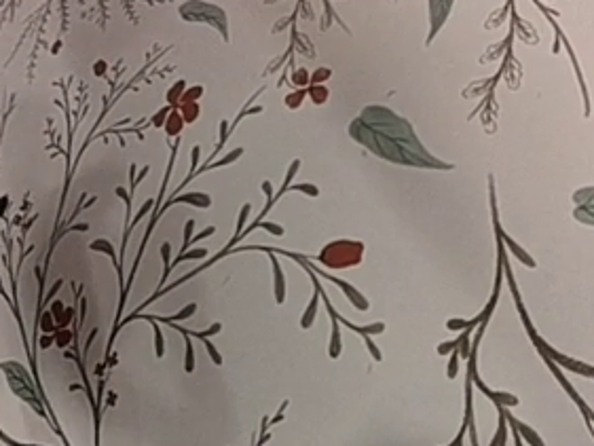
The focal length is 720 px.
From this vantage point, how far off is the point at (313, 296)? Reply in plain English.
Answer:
The depth is 17.4 cm.
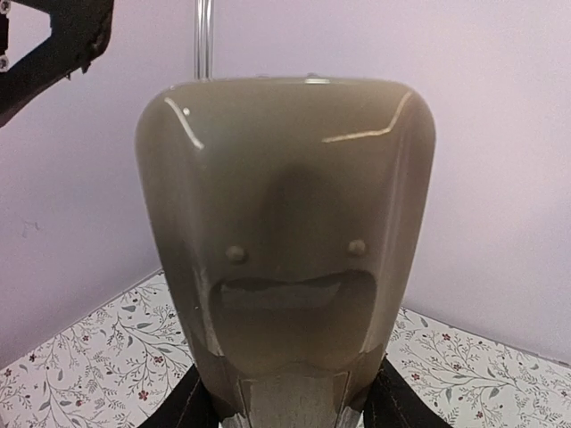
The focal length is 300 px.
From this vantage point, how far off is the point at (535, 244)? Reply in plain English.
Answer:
The depth is 40.6 cm.
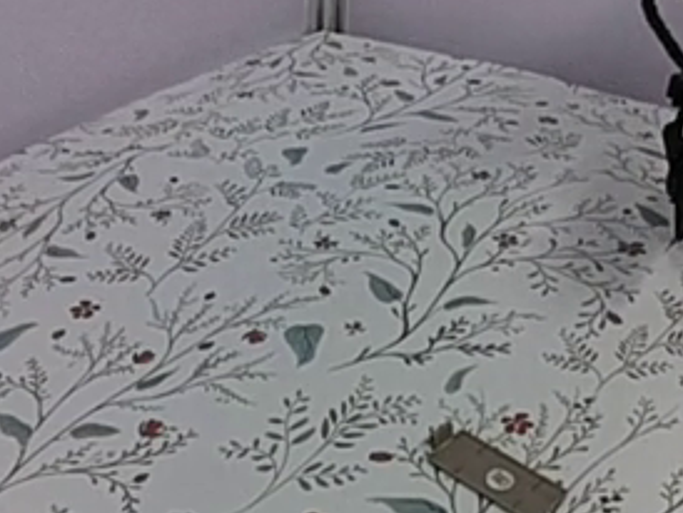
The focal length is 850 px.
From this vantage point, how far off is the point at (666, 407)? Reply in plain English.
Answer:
The depth is 36.2 cm.
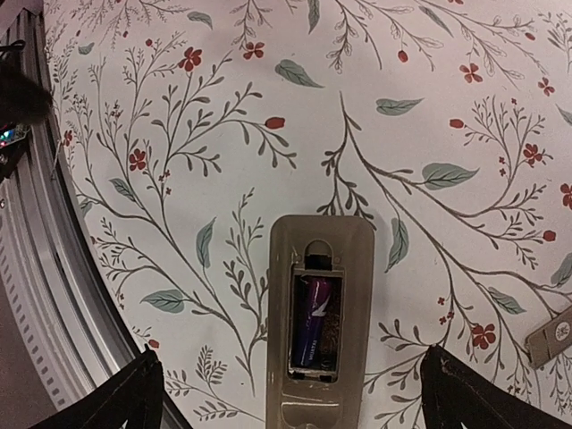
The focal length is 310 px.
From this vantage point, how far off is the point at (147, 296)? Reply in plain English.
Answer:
The depth is 17.4 cm.
